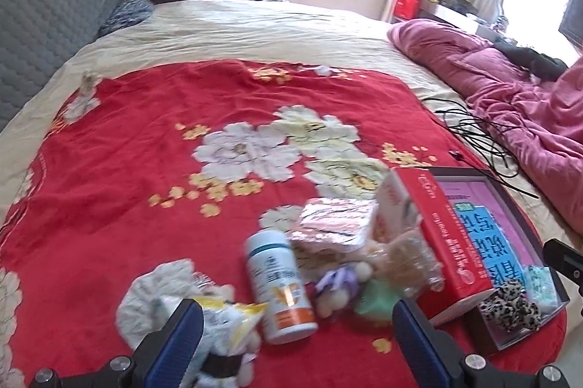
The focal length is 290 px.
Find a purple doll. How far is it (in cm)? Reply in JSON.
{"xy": [341, 287], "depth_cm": 26.7}
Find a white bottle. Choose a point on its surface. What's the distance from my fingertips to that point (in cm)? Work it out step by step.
Where the fingertips would meet: pixel (299, 299), depth ≈ 13.1 cm
White bottle: pixel (279, 292), depth ≈ 26.3 cm
Forward = object depth − fingertip depth = 26.3 − 13.1 = 13.2 cm
Right of the fingertips ≈ -1.8 cm
Down from the fingertips ≈ 2.8 cm
Straight-line distance = √(forward² + right² + down²) = √(13.2² + (-1.8)² + 2.8²) = 13.6 cm
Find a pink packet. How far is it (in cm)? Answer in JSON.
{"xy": [336, 224], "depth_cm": 31.8}
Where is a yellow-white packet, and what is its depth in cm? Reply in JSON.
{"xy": [220, 348], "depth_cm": 20.6}
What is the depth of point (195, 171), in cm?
40.1
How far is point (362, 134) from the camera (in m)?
0.533
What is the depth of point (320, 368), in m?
0.258
